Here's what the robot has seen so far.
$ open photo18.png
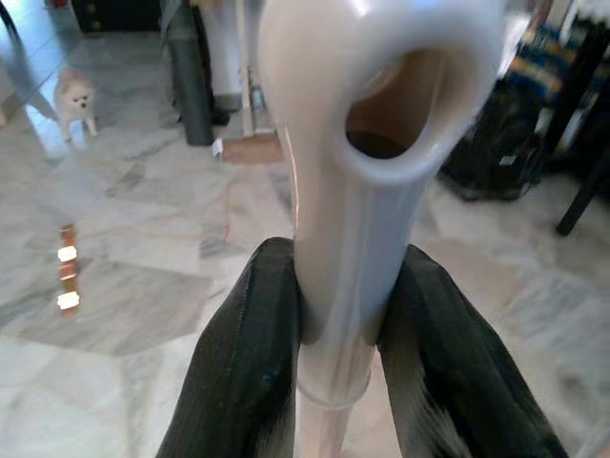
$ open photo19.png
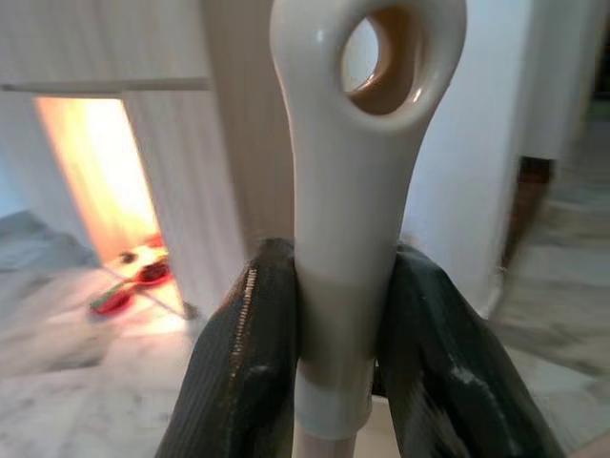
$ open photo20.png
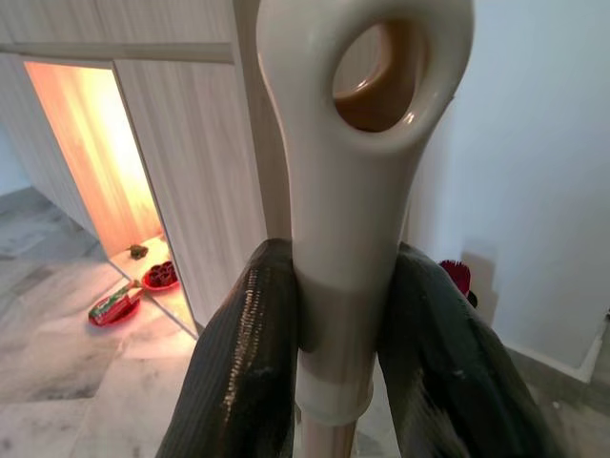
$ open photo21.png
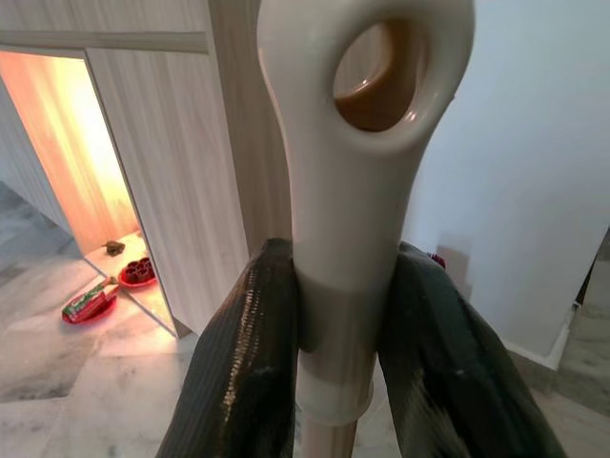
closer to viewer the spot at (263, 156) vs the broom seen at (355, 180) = broom seen at (355, 180)
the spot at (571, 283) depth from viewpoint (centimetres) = 79.0
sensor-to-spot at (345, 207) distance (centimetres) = 6.6
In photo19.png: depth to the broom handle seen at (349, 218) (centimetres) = 6.8
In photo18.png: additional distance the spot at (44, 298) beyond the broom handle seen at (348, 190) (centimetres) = 99.1
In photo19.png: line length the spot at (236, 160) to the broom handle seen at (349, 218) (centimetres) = 81.0
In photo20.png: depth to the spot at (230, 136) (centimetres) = 56.2
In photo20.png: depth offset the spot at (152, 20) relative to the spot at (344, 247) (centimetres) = 49.7
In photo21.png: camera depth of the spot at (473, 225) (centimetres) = 84.8
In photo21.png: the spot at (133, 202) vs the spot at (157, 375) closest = spot at (133, 202)
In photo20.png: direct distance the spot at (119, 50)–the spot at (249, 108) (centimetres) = 34.2
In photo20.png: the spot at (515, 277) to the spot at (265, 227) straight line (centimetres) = 58.3
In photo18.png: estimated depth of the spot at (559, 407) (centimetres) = 89.0
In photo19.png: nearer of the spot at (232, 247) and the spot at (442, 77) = spot at (442, 77)
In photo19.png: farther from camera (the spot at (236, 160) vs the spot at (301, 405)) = spot at (236, 160)
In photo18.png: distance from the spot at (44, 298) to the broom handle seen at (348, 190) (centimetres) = 124.6
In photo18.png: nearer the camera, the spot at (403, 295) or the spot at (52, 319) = spot at (403, 295)
